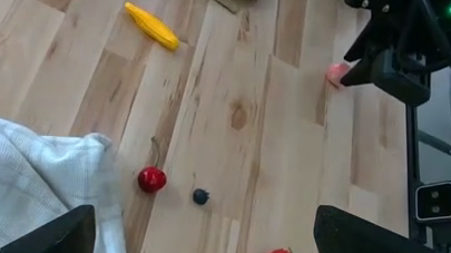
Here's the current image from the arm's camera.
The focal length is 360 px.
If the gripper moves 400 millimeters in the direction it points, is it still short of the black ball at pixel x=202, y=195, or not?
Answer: No
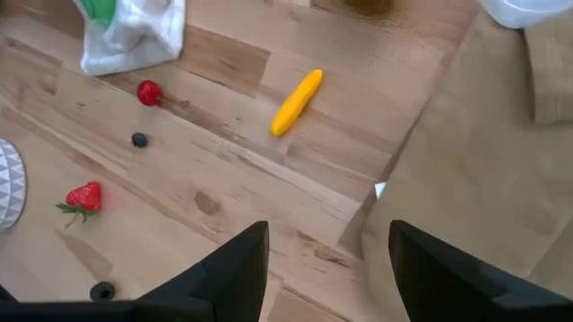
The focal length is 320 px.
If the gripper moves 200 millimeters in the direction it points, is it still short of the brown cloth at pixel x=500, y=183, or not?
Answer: No
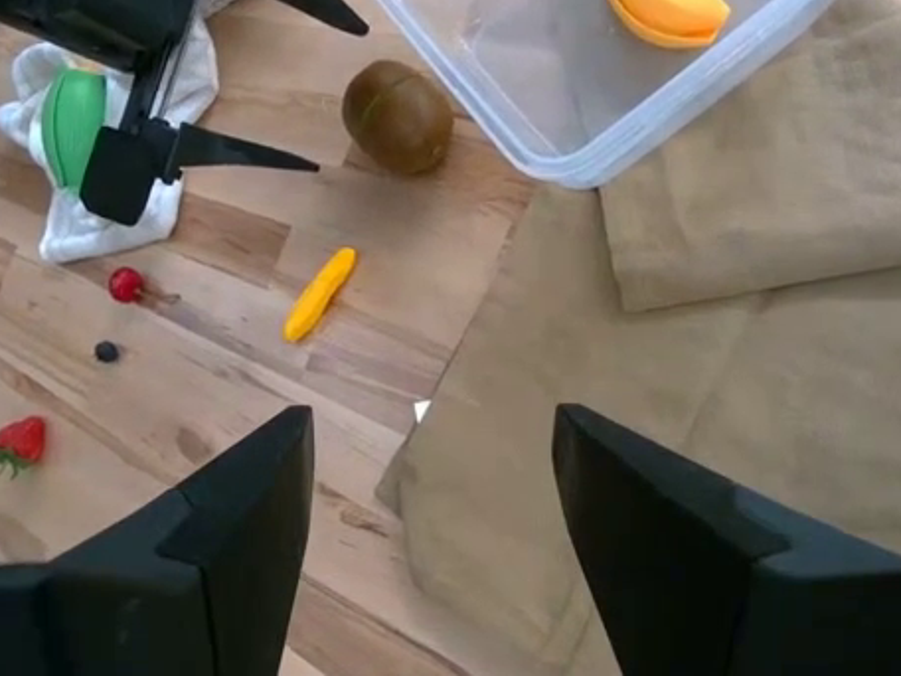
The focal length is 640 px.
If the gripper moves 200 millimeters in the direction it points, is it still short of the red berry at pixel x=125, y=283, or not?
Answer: Yes
